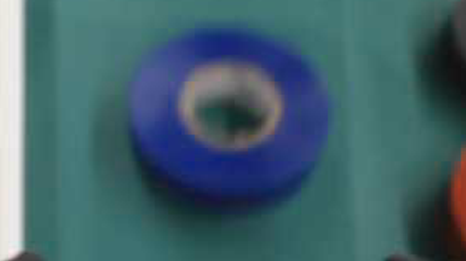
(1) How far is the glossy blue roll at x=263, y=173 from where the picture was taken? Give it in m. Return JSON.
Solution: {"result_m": 0.377}
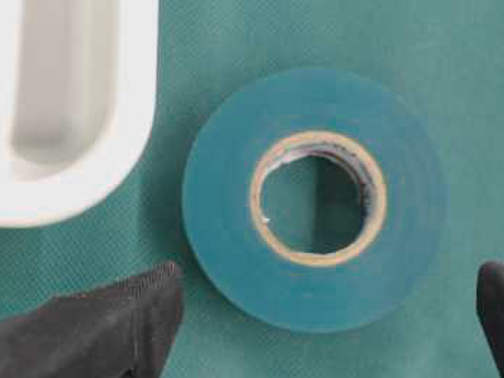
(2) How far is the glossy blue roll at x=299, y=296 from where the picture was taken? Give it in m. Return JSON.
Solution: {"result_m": 0.244}
